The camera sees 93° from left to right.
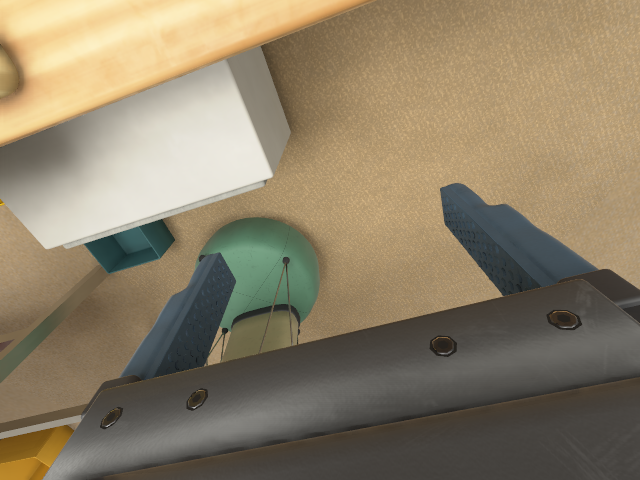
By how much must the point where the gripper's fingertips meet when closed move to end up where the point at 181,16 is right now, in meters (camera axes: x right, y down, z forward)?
(-0.166, -0.259, 0.201)

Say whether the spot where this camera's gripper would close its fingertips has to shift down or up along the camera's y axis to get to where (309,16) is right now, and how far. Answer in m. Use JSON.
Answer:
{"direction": "up", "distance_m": 0.260}

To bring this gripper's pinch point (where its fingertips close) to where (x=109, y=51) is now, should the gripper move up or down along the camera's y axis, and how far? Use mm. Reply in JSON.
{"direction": "up", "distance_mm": 228}

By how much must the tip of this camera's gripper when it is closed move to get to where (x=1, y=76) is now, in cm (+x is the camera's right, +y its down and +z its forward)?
(-38.0, -19.1, 20.5)

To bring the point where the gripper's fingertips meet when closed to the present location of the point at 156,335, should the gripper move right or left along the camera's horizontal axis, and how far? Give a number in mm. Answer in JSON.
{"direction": "left", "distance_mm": 63}

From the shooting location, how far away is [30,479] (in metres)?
2.119

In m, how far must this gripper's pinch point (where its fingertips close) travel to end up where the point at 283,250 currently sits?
1.010

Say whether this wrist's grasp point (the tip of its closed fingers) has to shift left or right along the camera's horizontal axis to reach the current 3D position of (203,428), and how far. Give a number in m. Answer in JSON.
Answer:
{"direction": "left", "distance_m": 0.027}

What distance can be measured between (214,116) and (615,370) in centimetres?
67.9

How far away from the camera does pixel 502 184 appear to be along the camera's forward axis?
1.233m

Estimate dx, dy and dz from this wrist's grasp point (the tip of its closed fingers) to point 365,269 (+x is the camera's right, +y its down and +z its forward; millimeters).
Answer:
(210, 140, 1282)

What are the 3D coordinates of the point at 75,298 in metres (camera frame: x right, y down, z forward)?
(-0.980, 0.234, 1.219)

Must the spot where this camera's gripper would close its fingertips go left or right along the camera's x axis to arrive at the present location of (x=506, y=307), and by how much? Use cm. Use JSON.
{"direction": "right", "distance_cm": 3.1}

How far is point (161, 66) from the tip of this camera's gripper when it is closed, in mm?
372

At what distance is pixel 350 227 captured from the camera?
1324 millimetres

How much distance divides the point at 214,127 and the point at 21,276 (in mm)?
1504

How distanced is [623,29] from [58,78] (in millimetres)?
1510

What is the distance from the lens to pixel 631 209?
50.86 inches

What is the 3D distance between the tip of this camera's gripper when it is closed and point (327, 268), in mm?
1285

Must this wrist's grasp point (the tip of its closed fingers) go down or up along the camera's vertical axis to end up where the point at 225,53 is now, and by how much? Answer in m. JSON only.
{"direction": "up", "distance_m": 0.229}
